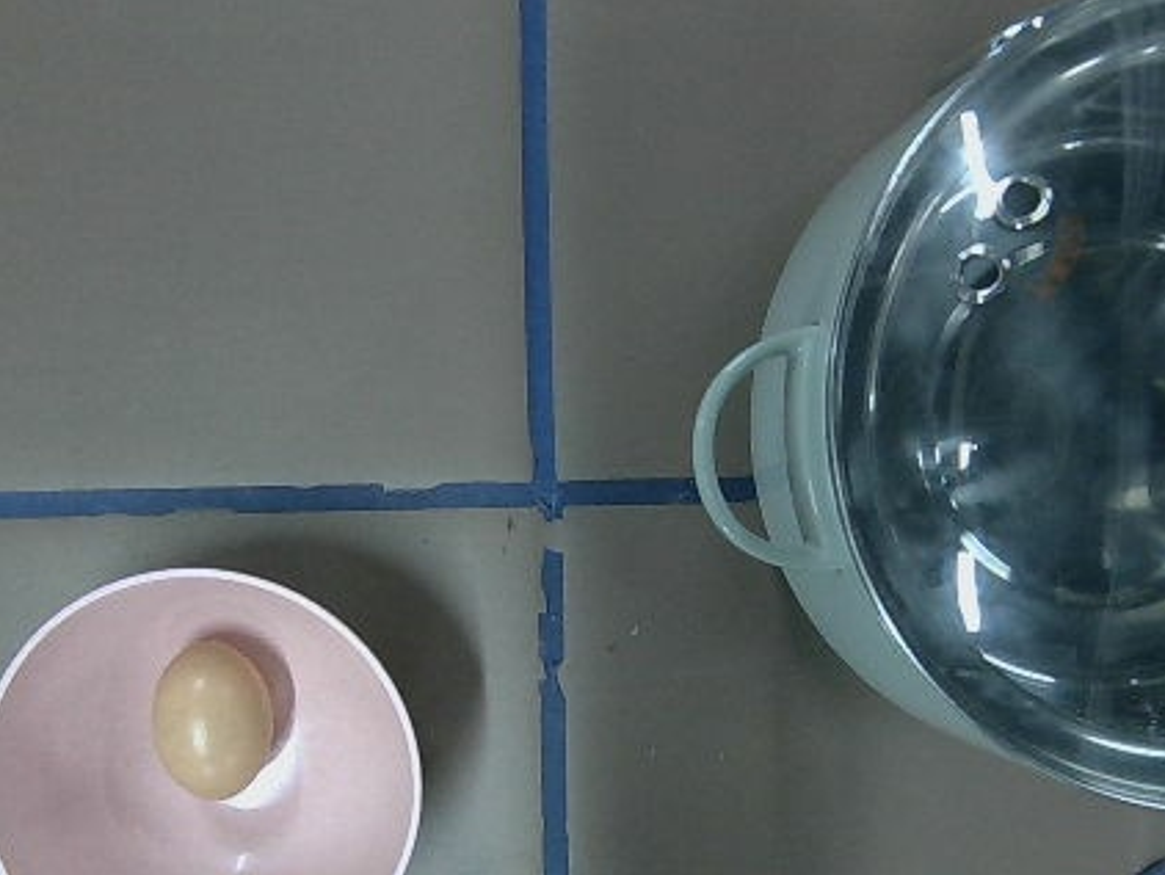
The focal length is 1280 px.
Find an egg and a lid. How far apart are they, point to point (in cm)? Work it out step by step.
Egg: at (211, 708), depth: about 46.0 cm
Lid: at (1141, 365), depth: about 45.2 cm
Gap across the image: about 35.2 cm
Depth gap = 46.0 - 45.2 = 0.8 cm
Total distance = sqrt(gap across the image^2 + depth gap^2) = sqrt(35.2^2 + 0.8^2) = 35.2 cm
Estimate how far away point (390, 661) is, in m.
0.497
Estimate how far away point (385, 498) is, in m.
0.491
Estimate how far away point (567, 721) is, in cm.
50.1
